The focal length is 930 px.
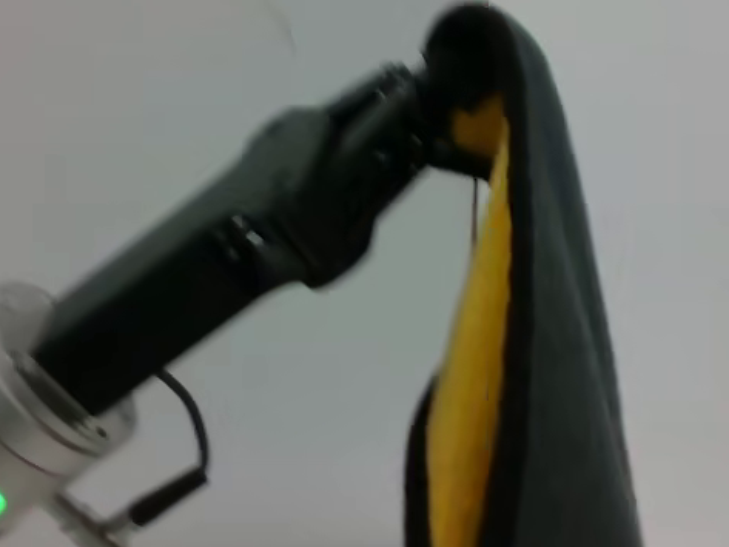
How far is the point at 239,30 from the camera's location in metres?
0.65

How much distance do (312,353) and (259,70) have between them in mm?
211

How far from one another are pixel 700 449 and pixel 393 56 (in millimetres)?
360

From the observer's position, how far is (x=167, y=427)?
0.65 meters

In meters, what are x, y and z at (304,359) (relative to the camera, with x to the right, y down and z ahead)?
(-0.045, 0.065, 0.697)

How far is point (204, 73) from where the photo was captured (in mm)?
638

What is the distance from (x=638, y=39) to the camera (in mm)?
678

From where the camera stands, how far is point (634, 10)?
0.68m

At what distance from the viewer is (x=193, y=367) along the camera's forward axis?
0.66 meters

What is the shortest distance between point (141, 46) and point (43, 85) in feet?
0.22

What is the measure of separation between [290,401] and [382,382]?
0.258 ft

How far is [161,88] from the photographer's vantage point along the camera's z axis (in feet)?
2.05

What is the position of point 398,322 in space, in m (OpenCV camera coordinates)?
(0.027, 0.039, 0.731)

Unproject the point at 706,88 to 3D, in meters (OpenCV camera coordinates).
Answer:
(0.235, -0.127, 0.651)

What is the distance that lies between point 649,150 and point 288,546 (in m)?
0.40

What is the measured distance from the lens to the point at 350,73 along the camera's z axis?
68.7 cm

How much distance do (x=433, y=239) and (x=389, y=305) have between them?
0.212 feet

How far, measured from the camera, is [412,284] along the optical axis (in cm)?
73.4
